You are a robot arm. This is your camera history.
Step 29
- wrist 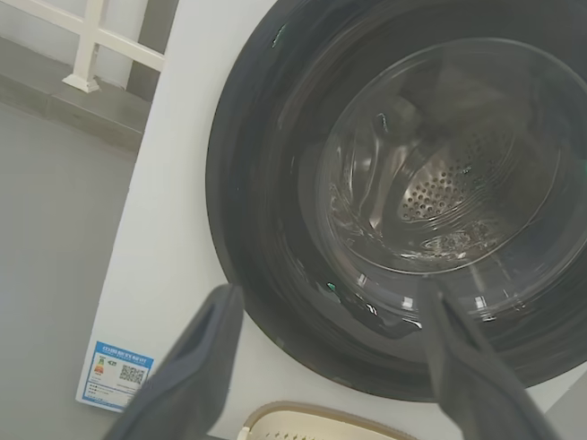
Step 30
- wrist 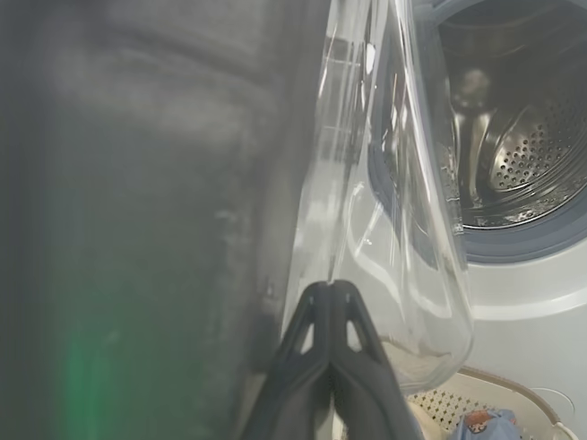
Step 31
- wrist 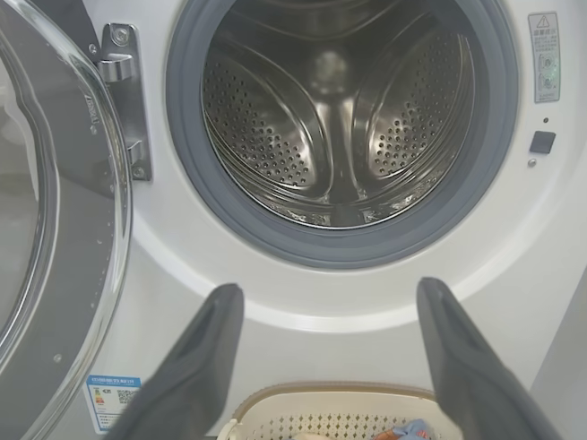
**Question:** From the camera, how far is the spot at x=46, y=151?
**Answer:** That's 30.2 centimetres.

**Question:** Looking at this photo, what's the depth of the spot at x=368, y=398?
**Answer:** The depth is 54.7 centimetres.

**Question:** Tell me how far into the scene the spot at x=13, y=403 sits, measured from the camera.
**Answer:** I'd say 29.9 centimetres.

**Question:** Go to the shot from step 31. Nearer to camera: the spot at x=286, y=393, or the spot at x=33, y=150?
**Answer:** The spot at x=33, y=150 is in front.

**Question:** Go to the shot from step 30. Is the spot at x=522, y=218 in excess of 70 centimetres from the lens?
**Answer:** Nope.

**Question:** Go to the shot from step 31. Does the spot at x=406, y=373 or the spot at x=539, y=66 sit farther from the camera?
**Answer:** Looks like the spot at x=406, y=373.

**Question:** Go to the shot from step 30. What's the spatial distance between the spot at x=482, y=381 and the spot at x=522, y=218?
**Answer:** approx 24.0 centimetres

